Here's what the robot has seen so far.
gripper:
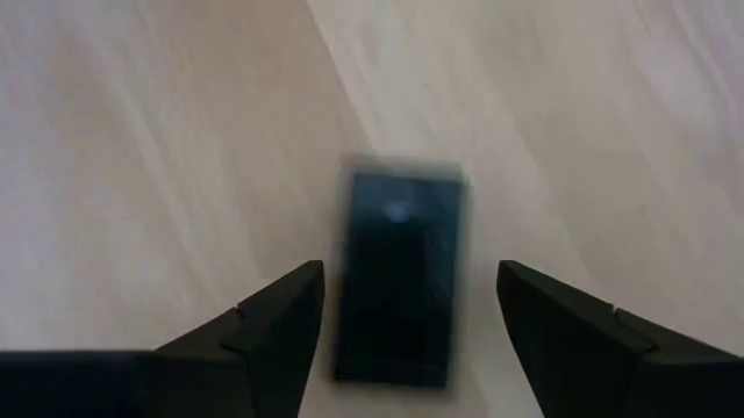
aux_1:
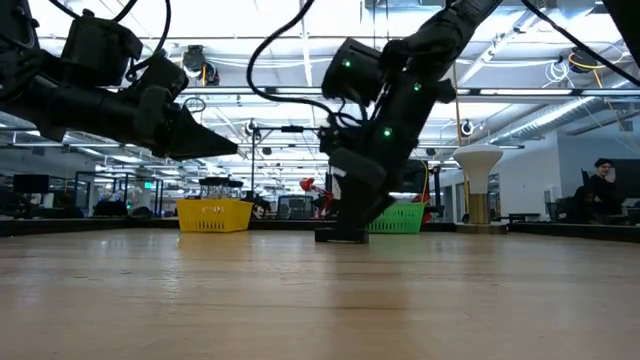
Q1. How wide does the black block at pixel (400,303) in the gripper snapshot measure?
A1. 0.036 m.

